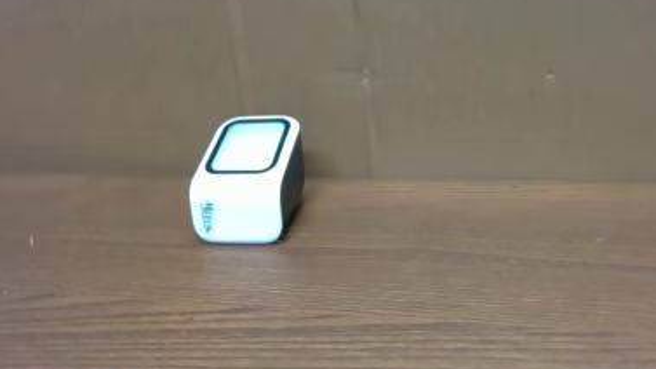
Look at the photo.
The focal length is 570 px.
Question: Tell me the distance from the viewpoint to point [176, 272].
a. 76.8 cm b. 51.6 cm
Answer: b.

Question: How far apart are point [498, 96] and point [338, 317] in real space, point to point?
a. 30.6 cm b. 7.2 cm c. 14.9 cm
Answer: a.

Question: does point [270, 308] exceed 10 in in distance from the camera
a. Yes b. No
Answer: a.

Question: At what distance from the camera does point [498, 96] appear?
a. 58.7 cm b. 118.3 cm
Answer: a.

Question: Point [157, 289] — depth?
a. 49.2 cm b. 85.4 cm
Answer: a.

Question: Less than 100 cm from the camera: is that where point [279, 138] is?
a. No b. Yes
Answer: b.

